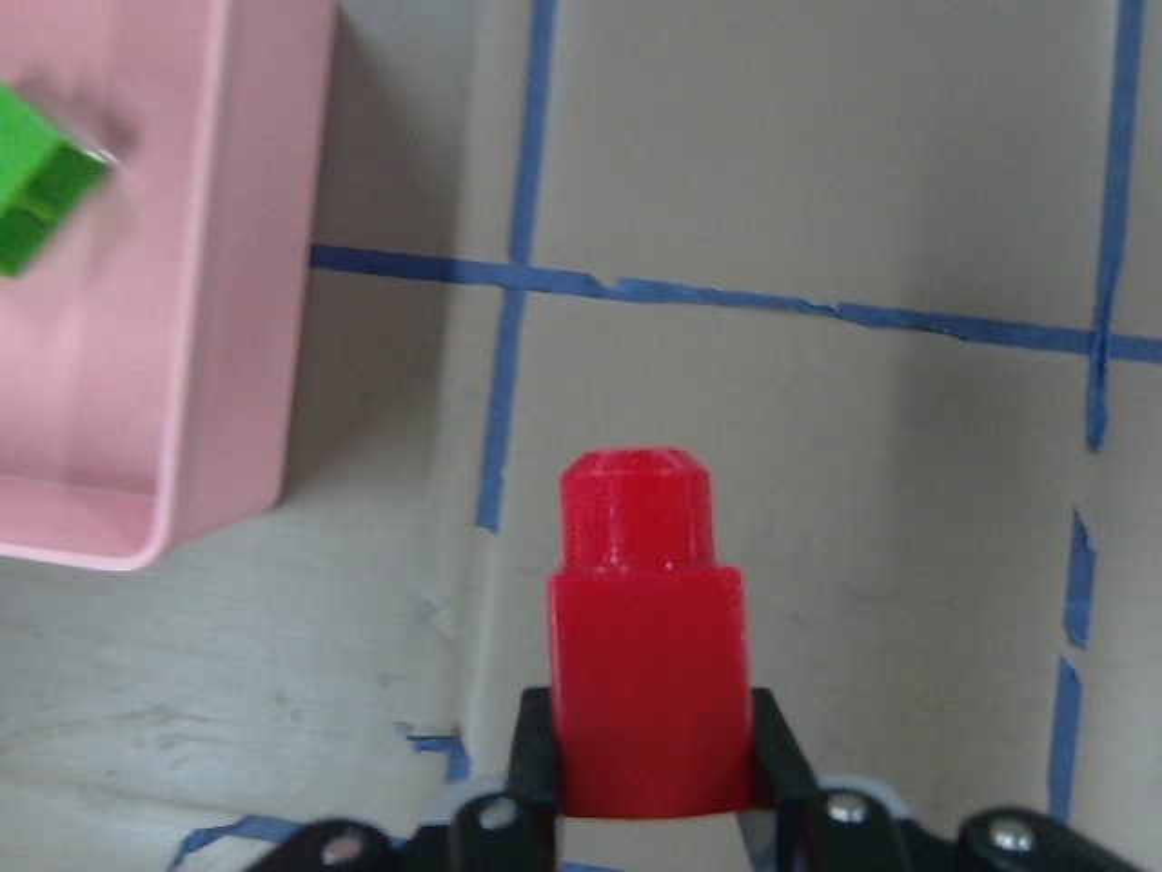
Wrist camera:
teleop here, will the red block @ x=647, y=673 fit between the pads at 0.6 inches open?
no
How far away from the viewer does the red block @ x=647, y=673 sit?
13.9 centimeters
